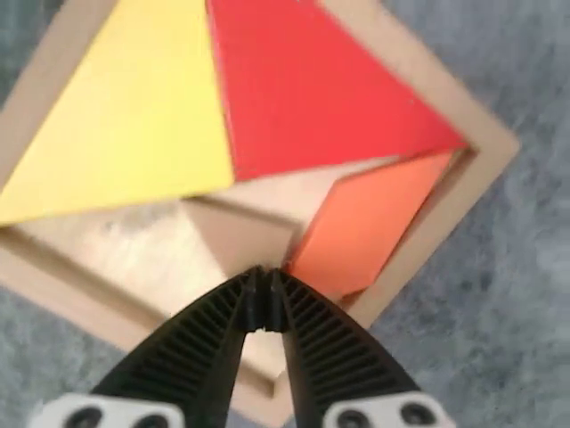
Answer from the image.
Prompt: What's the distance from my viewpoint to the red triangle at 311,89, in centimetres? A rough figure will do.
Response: 12 centimetres

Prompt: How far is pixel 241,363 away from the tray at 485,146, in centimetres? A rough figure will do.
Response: 11 centimetres

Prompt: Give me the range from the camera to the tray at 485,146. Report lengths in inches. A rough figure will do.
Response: 5 inches

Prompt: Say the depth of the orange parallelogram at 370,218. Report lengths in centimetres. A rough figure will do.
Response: 13 centimetres

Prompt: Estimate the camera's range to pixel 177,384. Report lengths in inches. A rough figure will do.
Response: 3 inches

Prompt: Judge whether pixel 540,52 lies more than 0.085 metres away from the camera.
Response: Yes

